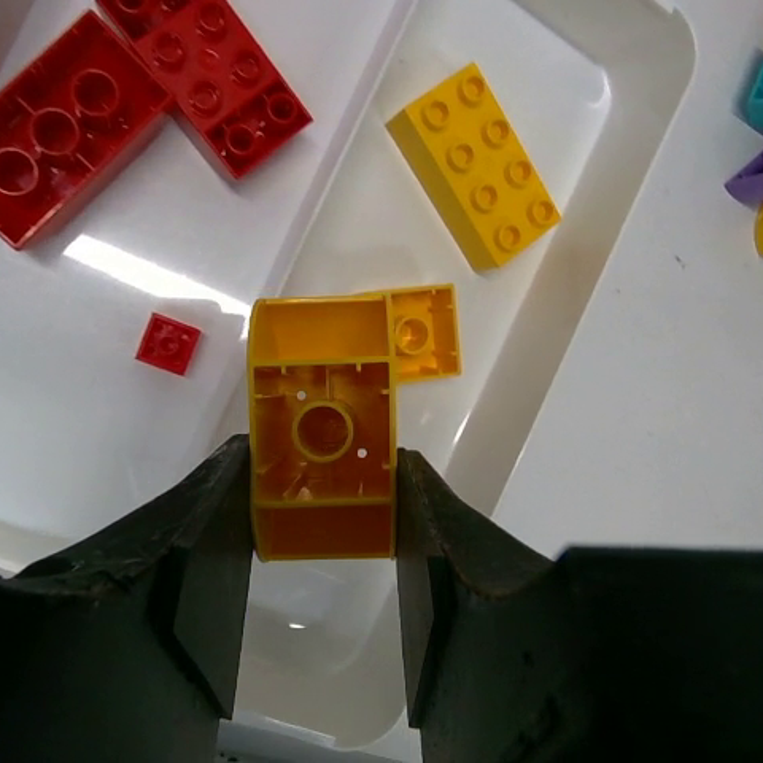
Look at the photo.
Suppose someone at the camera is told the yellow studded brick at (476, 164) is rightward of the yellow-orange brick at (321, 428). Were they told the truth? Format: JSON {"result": "yes"}
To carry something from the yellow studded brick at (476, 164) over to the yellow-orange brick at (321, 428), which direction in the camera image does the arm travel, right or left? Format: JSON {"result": "left"}
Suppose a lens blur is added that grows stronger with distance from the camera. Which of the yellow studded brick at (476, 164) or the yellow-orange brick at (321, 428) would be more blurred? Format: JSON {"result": "the yellow studded brick"}
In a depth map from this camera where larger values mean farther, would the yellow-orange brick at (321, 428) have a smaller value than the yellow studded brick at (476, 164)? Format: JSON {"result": "yes"}
